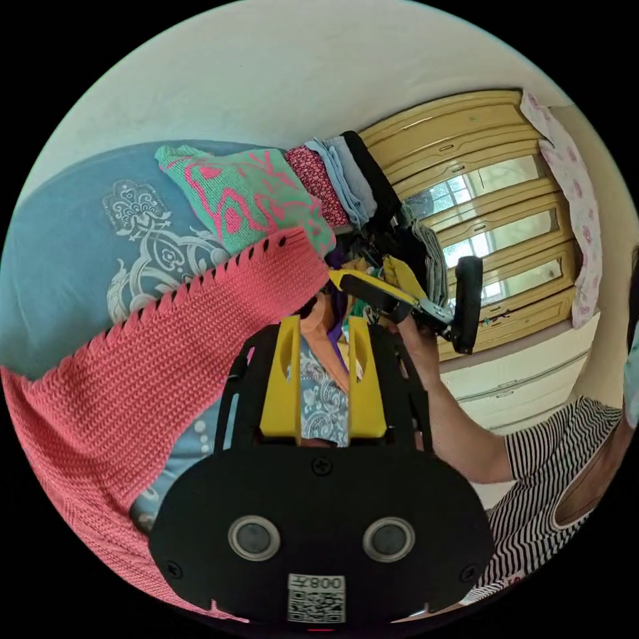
The depth of the surface at (239,267) is 25 cm.
Of the surface at (328,348) and the surface at (251,315), the camera is farther from the surface at (328,348).
The estimated depth of the surface at (236,346) from the camera is 24 cm.
The depth of the surface at (350,480) is 4 cm.
Seen from the camera, the surface at (374,411) lies at a depth of 7 cm.
The surface at (328,348) and the surface at (374,411) are 28 cm apart.
Looking through the camera, the surface at (266,418) is about 7 cm away.
